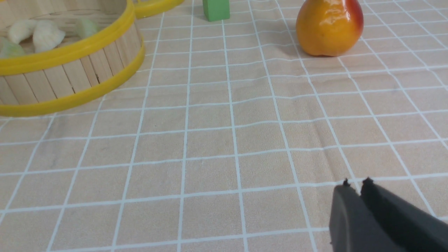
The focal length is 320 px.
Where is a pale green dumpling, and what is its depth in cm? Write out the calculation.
Location: (88, 28)
Edges: (76, 32), (94, 21)
Size in pixels = sqrt((94 - 76)^2 + (32 - 21)^2) = 21 px
True size: about 2.6 cm
Depth = focal length * true size / size in pixels = 320 * 2.6 / 21 = 39.6 cm
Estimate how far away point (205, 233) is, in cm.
24.0
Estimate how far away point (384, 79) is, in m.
0.36
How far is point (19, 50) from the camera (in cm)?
37.1
